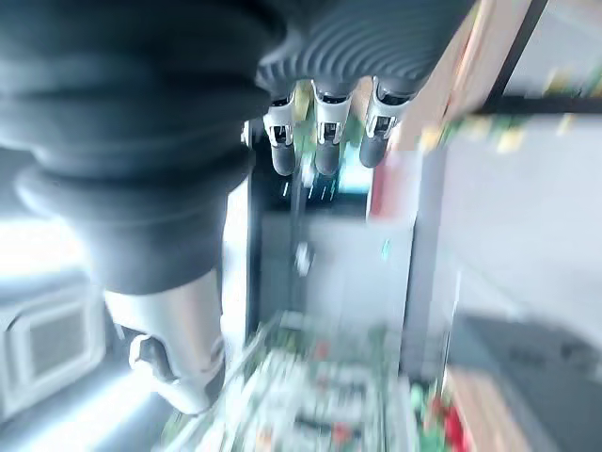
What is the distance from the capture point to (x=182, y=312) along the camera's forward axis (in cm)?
7.4

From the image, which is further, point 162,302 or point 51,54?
point 162,302

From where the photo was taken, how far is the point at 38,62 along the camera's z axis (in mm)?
44

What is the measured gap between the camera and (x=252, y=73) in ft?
0.204

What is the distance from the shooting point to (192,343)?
79mm

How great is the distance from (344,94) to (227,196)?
0.307 ft

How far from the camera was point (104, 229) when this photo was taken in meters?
0.061

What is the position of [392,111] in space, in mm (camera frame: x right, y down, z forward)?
(48, -59, 135)

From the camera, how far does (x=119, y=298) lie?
0.241 feet

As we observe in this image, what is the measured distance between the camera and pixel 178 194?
6.1cm

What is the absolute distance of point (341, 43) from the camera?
0.236ft

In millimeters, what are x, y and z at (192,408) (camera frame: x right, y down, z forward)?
(-31, 55, 99)

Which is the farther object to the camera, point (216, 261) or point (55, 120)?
point (216, 261)

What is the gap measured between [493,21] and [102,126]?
40.7cm

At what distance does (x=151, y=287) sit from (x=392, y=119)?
0.131 m

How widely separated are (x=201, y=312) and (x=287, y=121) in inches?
4.58

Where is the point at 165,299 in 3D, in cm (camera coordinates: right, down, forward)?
(-2.9, 1.4, 7.1)

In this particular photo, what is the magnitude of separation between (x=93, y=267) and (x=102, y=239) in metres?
0.012

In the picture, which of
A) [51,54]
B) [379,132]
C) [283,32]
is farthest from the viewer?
[379,132]

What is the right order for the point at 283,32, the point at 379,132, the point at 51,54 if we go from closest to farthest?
1. the point at 51,54
2. the point at 283,32
3. the point at 379,132

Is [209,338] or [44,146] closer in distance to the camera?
[44,146]

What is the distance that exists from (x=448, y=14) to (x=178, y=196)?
8.0 centimetres

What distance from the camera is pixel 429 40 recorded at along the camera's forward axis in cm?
8.2
